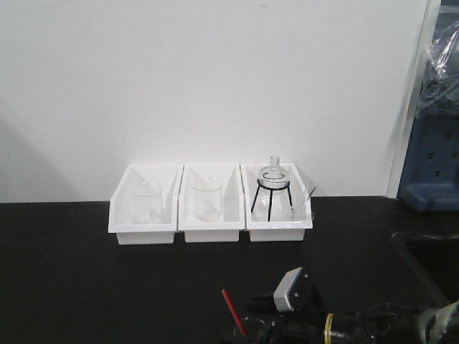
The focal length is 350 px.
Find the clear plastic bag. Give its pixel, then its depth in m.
(439, 96), 0.853 m
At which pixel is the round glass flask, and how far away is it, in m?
(275, 175), 0.893 m
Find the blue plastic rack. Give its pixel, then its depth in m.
(429, 182), 1.016 m
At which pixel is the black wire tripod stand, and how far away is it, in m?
(270, 196), 1.020 m
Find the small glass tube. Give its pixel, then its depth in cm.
(307, 197), 83.7 cm
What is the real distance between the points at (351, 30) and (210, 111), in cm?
40.5
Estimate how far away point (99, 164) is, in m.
0.988
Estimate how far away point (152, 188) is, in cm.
100.0
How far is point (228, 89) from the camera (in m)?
0.921
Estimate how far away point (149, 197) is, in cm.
100.8
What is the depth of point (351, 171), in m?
1.031
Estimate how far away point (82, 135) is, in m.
0.962
